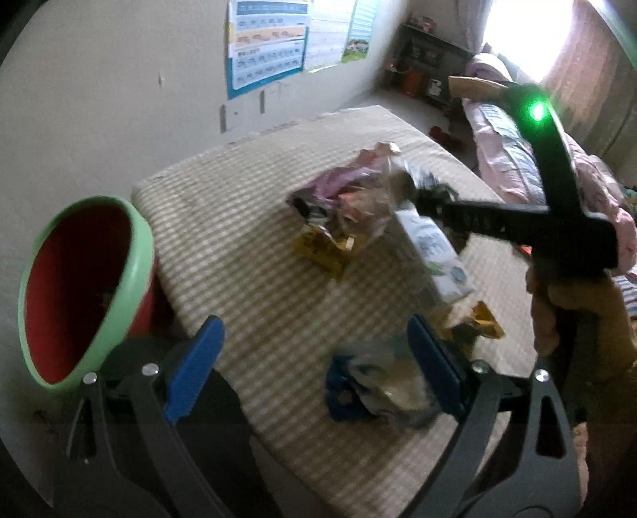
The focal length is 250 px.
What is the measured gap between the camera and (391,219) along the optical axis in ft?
0.839

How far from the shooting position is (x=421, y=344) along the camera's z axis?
0.303 ft

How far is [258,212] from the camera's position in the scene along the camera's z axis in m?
0.269

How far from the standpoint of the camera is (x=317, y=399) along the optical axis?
173 millimetres

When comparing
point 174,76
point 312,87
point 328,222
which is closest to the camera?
point 328,222

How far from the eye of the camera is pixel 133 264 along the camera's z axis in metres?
0.164

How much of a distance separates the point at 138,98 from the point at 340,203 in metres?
0.449

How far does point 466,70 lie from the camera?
4.384 feet

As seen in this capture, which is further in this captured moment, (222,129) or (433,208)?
(222,129)

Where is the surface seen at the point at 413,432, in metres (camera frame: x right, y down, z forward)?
(0.086, 0.162, 0.162)

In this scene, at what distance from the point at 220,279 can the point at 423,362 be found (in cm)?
18.8

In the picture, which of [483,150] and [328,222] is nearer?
[328,222]

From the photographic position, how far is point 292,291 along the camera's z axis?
0.735ft

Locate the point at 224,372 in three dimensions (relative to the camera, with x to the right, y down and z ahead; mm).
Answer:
(-76, 100, 173)

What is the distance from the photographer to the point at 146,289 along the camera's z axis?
17.0 centimetres

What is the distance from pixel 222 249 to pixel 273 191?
0.098 metres

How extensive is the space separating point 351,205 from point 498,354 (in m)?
0.246
